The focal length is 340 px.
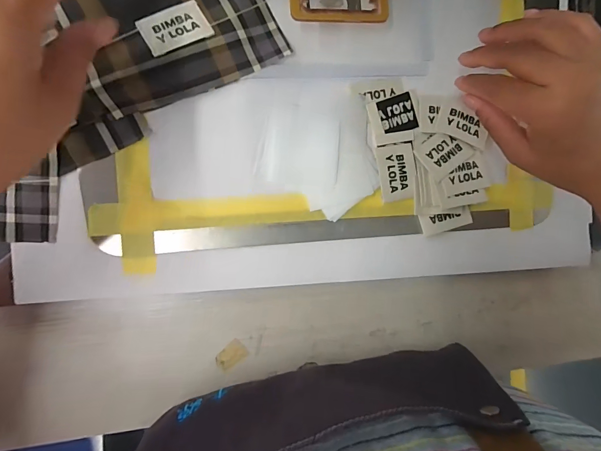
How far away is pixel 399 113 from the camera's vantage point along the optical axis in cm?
28.7

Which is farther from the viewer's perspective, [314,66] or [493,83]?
[314,66]

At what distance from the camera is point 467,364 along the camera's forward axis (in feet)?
0.84

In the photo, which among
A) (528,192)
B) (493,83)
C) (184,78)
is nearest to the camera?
(493,83)

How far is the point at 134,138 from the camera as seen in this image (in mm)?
278

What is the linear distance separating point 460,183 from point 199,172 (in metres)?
0.22

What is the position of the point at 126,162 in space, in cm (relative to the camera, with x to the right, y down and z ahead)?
(-13.4, -5.1, 27.9)

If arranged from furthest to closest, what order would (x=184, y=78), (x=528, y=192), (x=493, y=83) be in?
(x=528, y=192) > (x=184, y=78) > (x=493, y=83)

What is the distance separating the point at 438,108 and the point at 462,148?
4.1 cm

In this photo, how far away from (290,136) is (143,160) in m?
0.12

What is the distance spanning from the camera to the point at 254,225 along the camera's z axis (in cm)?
29.0

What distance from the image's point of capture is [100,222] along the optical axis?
280 mm

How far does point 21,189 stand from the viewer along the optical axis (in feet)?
0.89

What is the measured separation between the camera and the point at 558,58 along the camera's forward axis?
0.638 ft

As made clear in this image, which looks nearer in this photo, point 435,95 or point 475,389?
point 475,389

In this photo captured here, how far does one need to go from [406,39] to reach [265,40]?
0.408ft

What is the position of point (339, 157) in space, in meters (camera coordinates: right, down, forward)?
(0.034, -0.057, 0.280)

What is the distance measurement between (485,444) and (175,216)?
263mm

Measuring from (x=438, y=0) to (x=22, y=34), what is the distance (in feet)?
1.00

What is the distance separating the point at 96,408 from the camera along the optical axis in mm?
313

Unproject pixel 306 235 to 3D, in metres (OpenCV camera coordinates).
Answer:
(0.007, 0.007, 0.294)

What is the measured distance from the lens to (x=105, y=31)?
0.677 ft

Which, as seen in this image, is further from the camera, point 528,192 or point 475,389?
point 528,192
